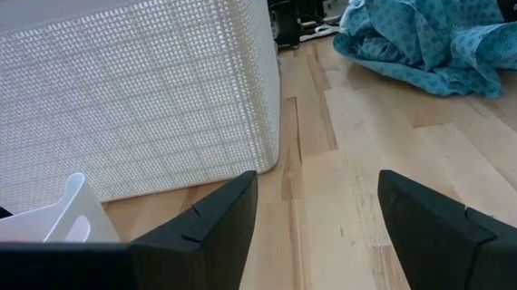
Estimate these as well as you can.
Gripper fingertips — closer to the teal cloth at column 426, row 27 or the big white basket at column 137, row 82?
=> big white basket
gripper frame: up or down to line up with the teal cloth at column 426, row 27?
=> up
